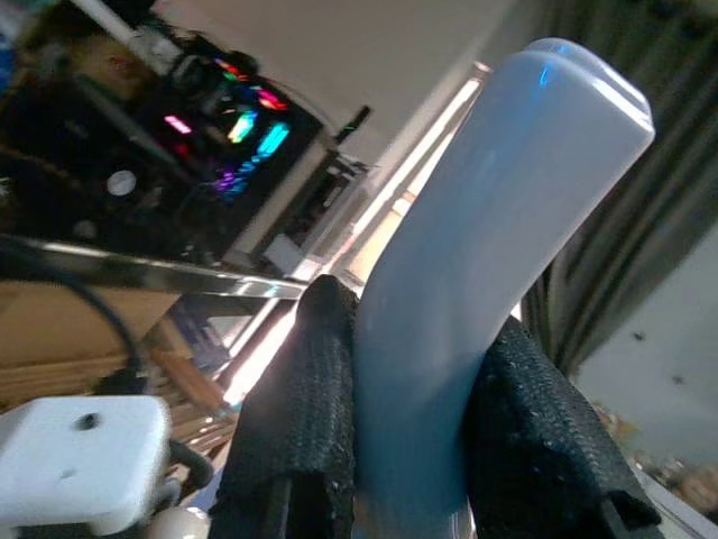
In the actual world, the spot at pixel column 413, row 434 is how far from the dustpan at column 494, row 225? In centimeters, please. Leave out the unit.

3

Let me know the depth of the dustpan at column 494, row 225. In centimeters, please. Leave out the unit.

6

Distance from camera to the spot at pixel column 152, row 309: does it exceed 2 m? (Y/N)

N.

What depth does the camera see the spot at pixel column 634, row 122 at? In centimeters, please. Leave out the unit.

6

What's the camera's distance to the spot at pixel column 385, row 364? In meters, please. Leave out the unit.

0.07

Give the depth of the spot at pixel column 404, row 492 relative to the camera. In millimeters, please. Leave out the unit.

69

